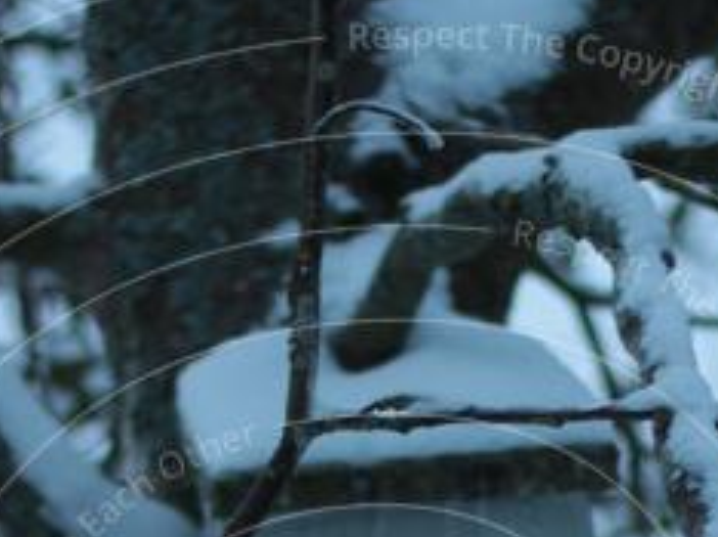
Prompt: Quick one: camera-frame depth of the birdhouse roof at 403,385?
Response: 198.3 cm.

